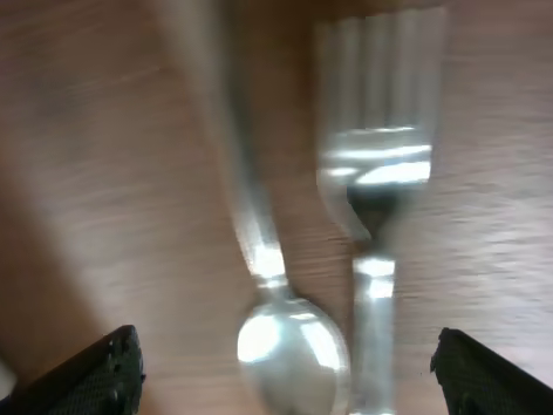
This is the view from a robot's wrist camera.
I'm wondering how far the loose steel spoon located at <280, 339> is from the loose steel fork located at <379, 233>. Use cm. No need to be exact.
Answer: 7
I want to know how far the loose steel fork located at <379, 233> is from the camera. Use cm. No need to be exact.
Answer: 13
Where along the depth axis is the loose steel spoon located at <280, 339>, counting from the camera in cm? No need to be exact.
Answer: 16
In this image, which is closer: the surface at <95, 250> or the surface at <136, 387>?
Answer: surface at <136, 387>
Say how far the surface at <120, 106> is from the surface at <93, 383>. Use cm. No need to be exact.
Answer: 8
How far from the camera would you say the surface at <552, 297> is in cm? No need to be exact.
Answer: 13
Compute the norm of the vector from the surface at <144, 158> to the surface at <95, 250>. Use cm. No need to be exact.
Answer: 5
